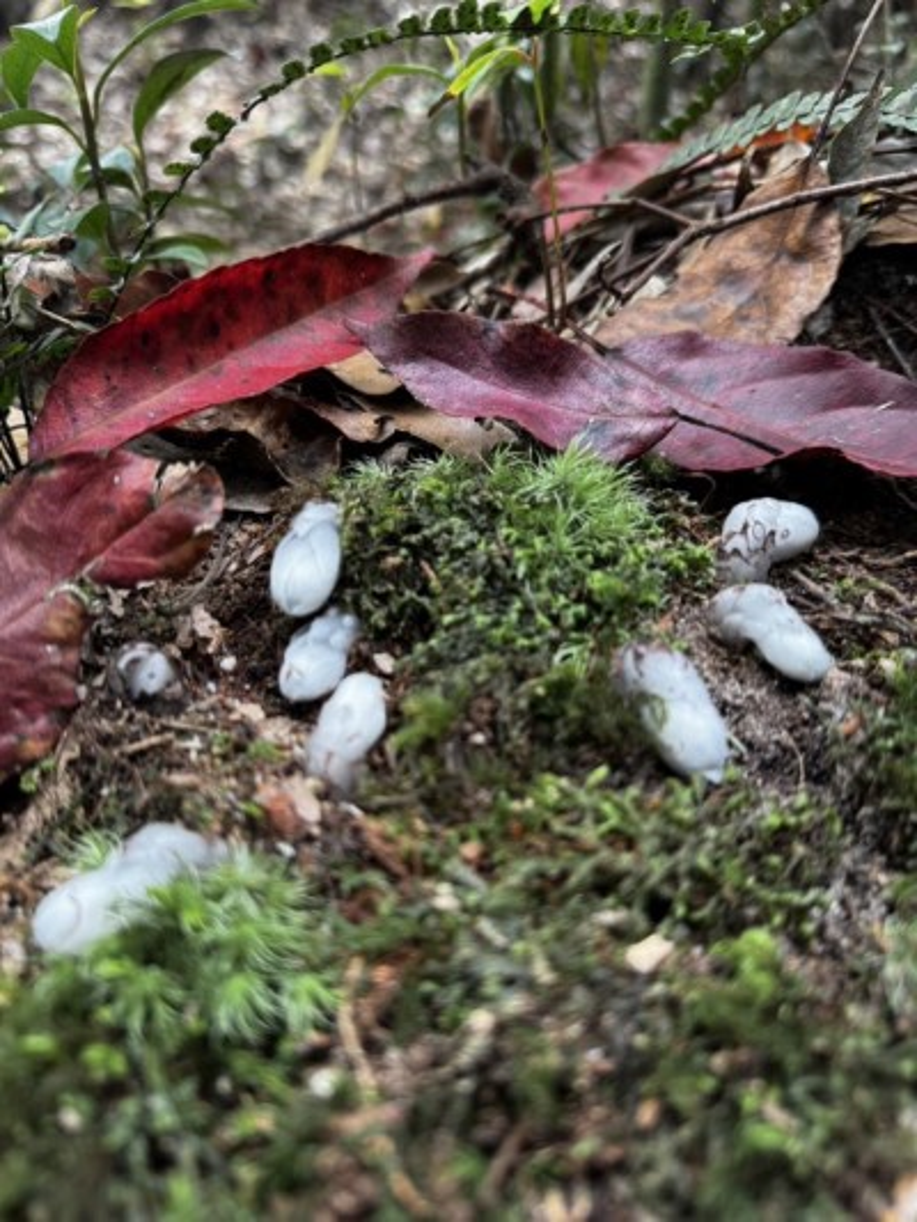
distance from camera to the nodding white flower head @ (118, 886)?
About 30.6 centimetres

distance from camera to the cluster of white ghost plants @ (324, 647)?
About 35.1 centimetres

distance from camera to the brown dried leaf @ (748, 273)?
About 45.0 centimetres

